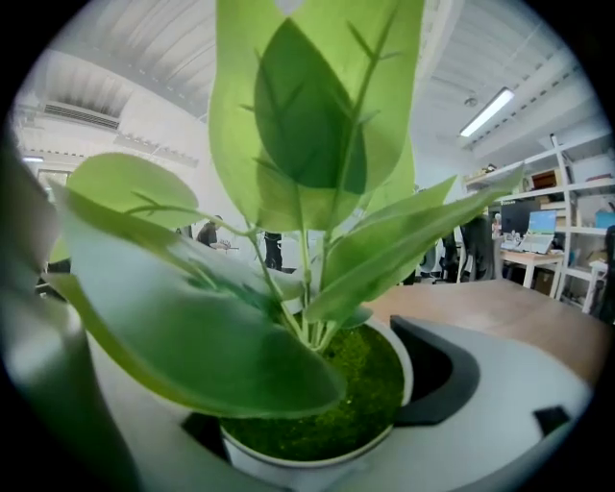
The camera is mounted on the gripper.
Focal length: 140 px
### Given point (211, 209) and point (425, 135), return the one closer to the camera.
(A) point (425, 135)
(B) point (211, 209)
A

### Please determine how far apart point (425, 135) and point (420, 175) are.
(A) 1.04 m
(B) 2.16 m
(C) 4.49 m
A

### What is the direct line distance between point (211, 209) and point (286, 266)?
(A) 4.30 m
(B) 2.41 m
B

